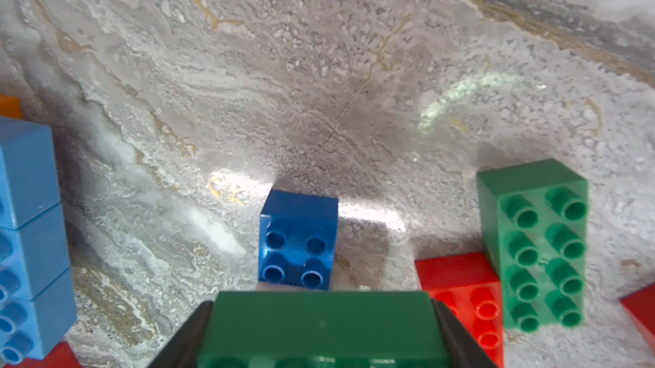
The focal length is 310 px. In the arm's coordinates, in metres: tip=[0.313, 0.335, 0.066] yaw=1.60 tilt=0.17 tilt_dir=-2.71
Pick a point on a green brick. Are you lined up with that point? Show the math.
Green brick: at (304, 358)
Going straight down, the gripper lands at: (320, 320)
Error right in the image ≈ -0.002 m
Error up in the image ≈ 0.008 m (measured in the arm's xy plane; from this camera angle, the point appears below the landing spot)
Image right, in the arm's axes = (cos(yaw), sin(yaw)) = (cos(1.60), sin(1.60)) = (-0.029, 1.000)
Image up, in the arm's axes = (-sin(yaw), cos(yaw)) = (-1.000, -0.029)
Move = error right * image right + error up * image up = -0.002 * (-0.029, 1.000) + 0.008 * (-1.000, -0.029) = (-0.008, -0.002) m
New position = tip + move = (0.313, 0.335) + (-0.008, -0.002) = (0.305, 0.333) m
Length of the move = sqrt((-0.008)^2 + (-0.002)^2) = 0.008 m
Lined up (within 0.02 m)? 0.008 < 0.02, so yes
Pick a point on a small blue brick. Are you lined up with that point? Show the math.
Small blue brick: at (298, 217)
Going straight down, the gripper lands at: (320, 320)
Error right in the image ≈ -0.011 m
Error up in the image ≈ 0.013 m
Image right, in the arm's axes = (cos(yaw), sin(yaw)) = (cos(1.60), sin(1.60)) = (-0.029, 1.000)
Image up, in the arm's axes = (-sin(yaw), cos(yaw)) = (-1.000, -0.029)
Move = error right * image right + error up * image up = -0.011 * (-0.029, 1.000) + 0.013 * (-1.000, -0.029) = (-0.013, -0.011) m
New position = tip + move = (0.313, 0.335) + (-0.013, -0.011) = (0.300, 0.324) m
Length of the move = sqrt((-0.013)^2 + (-0.011)^2) = 0.017 m
Lined up (within 0.02 m)? 0.017 < 0.02, so yes
